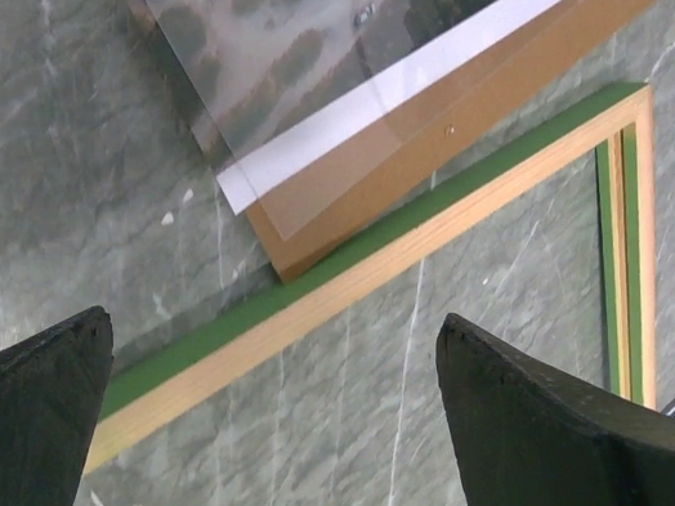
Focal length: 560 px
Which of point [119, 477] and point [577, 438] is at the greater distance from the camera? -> point [119, 477]
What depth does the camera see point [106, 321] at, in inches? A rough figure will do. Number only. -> 5
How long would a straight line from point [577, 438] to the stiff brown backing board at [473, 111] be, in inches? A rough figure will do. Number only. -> 8
